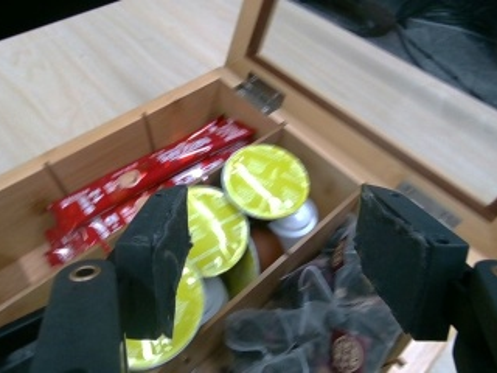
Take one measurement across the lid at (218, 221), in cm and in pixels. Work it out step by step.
Actual size: about 4.9 cm
Opposite edges: (218, 190), (218, 274)
Apparent size = 274 - 190 = 84 px
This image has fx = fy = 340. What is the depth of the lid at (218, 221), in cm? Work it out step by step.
Distance = focal length * actual size / apparent size = 340 * 4.9 / 84 = 19.8 cm
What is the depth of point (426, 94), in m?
0.38
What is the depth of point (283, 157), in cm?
21.6
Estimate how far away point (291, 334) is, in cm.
16.6
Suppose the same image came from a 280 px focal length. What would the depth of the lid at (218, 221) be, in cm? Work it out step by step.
Distance = focal length * actual size / apparent size = 280 * 4.9 / 84 = 16.3 cm
